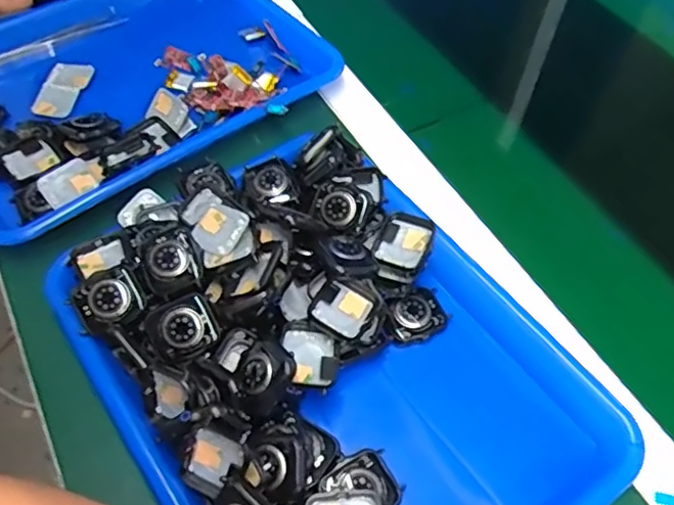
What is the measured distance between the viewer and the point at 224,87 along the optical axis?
0.526 metres

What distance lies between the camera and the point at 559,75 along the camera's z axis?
5.656ft

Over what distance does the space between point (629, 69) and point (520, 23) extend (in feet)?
3.352

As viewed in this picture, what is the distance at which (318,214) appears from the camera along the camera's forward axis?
0.434 m

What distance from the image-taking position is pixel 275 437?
0.347 m

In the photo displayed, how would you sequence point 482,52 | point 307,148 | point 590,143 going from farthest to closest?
point 590,143 → point 482,52 → point 307,148

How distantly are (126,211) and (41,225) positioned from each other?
0.063 m

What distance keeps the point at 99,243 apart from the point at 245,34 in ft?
0.882

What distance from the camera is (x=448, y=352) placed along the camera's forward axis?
407 millimetres

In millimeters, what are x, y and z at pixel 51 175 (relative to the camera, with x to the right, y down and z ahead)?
(-215, -58, 459)

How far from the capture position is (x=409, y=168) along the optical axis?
59.4cm

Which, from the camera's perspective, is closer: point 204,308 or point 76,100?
point 204,308

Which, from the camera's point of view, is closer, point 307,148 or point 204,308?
point 204,308

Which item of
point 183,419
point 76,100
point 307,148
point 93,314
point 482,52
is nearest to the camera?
point 183,419

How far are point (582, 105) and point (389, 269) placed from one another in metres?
1.601

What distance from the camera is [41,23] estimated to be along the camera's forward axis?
576 millimetres

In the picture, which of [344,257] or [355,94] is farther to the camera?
[355,94]

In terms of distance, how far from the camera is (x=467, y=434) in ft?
1.256

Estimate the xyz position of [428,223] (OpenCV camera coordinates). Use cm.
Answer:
(6.3, -2.0, 42.5)

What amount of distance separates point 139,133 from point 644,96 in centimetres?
158.2

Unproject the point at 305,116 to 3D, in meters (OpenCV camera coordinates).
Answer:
(-0.029, -0.123, 0.555)

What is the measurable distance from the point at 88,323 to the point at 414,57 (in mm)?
627

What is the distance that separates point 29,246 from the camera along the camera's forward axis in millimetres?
433
